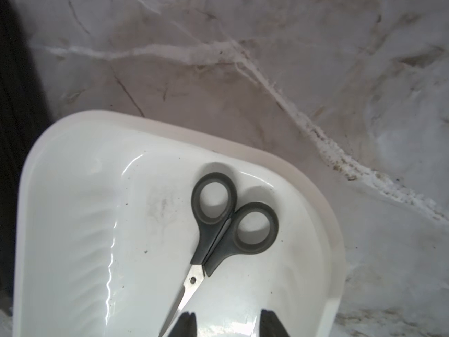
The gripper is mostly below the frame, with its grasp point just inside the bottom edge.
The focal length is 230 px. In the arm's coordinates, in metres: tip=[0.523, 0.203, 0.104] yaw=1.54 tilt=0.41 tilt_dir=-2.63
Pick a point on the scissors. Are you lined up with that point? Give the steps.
Scissors: at (221, 242)
Where the gripper would land: (252, 256)
Offset right in the picture ≈ -0.022 m
Offset up in the picture ≈ 0.008 m
Picture right, in the arm's axes = (cos(yaw), sin(yaw)) = (cos(1.54), sin(1.54)) = (0.031, 1.000)
Picture up, in the arm's axes = (-sin(yaw), cos(yaw)) = (-1.000, 0.031)
Move = offset right × picture right + offset up × picture up = -0.022 × (0.031, 1.000) + 0.008 × (-1.000, 0.031) = (-0.009, -0.022) m
Goal = tip + move = (0.523, 0.203) + (-0.009, -0.022) = (0.514, 0.181) m
Distance to move = √((-0.009)² + (-0.022)²) = 0.024 m
Lined up (within 0.02 m)? 0.024 ≥ 0.02, so no
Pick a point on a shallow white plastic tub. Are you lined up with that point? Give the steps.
Shallow white plastic tub: at (106, 230)
Where the gripper would land: (252, 256)
Offset right in the picture ≈ -0.115 m
Offset up in the picture ≈ 0.011 m
Picture right, in the arm's axes = (cos(yaw), sin(yaw)) = (cos(1.54), sin(1.54)) = (0.031, 1.000)
Picture up, in the arm's axes = (-sin(yaw), cos(yaw)) = (-1.000, 0.031)
Move = offset right × picture right + offset up × picture up = -0.115 × (0.031, 1.000) + 0.011 × (-1.000, 0.031) = (-0.015, -0.115) m
Goal = tip + move = (0.523, 0.203) + (-0.015, -0.115) = (0.508, 0.088) m
Distance to move = √((-0.015)² + (-0.115)²) = 0.116 m
Lined up (within 0.02 m)? 0.116 ≥ 0.02, so no
